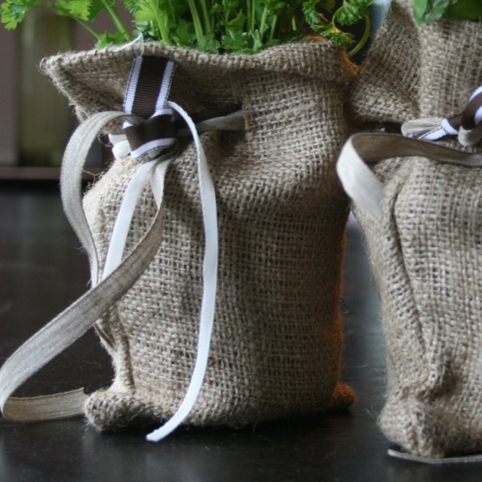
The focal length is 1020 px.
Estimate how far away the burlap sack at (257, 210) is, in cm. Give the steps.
Opposite edges: (194, 49), (194, 424)
Actual size ≈ 16.4 cm
Apparent size = 424 - 49 = 375 px
Depth = focal length × actual size / apparent size = 1020 × 16.4 / 375 = 44.6 cm
